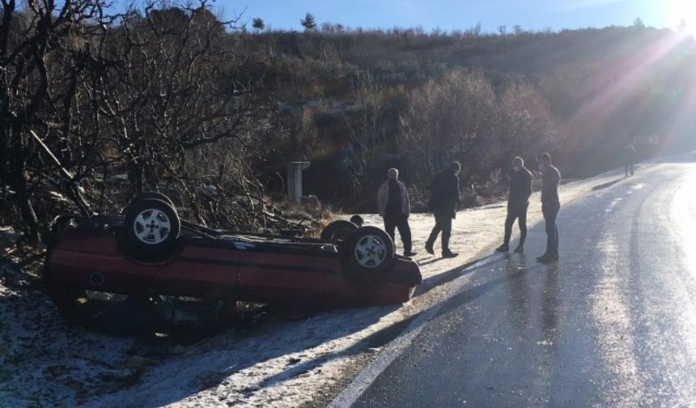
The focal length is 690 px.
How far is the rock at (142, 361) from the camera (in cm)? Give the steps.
Edge pixels: (127, 361), (154, 362)
Actual size: about 26.3 cm
Size in pixels = sqrt((154 - 127)^2 + (362 - 361)^2) = 27 px
Distance from the camera = focal length * actual size / size in pixels = 690 * 26.3 / 27 = 672.1 cm
